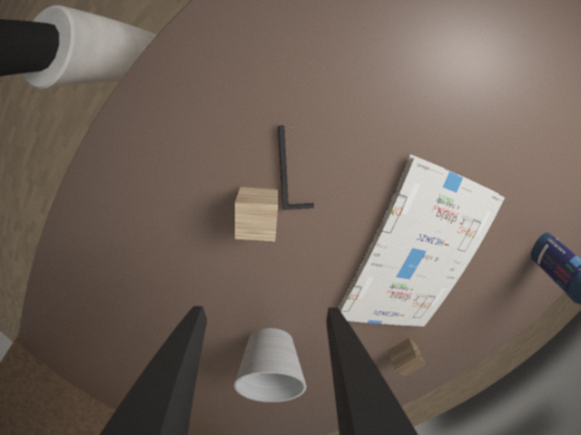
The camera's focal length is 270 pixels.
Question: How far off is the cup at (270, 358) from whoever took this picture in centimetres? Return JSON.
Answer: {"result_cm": 29}

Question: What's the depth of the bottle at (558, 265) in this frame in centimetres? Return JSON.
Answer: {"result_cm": 26}

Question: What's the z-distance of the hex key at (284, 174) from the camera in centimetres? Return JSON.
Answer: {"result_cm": 24}

